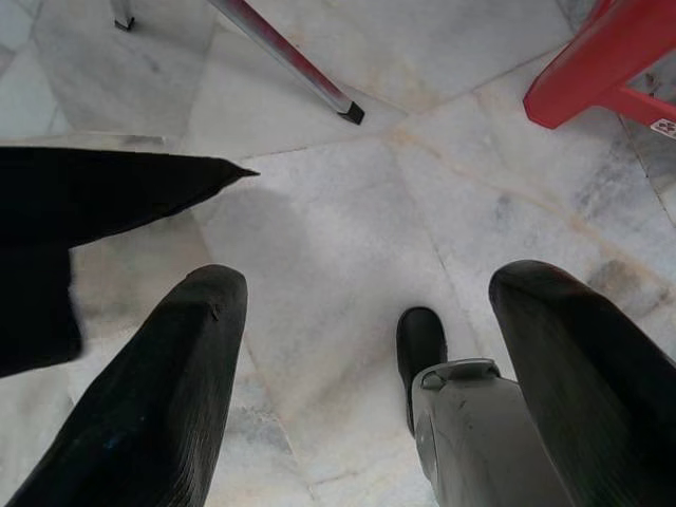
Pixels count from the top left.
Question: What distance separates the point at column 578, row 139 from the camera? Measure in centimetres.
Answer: Depth: 62 cm.

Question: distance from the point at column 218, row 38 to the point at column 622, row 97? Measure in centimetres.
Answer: Just about 57 cm.

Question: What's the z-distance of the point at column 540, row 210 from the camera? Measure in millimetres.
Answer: That's 619 mm.

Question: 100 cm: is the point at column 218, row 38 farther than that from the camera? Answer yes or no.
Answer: no

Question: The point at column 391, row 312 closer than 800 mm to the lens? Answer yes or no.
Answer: yes

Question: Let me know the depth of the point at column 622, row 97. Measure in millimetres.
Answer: The point at column 622, row 97 sits about 495 mm away.

